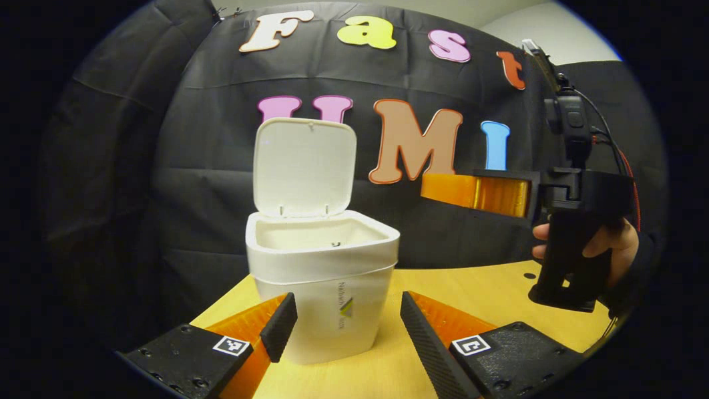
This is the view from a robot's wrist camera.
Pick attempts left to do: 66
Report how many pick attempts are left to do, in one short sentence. There are 66 pick attempts left to do.
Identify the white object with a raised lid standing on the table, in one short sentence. It is a white plastic bin with its lid open.
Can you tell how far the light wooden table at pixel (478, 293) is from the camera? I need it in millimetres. 467
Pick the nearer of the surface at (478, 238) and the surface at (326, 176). surface at (326, 176)
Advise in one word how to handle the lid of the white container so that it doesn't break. Gently
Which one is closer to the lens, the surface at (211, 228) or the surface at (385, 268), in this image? surface at (385, 268)
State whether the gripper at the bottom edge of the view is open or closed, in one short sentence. The gripper is open.
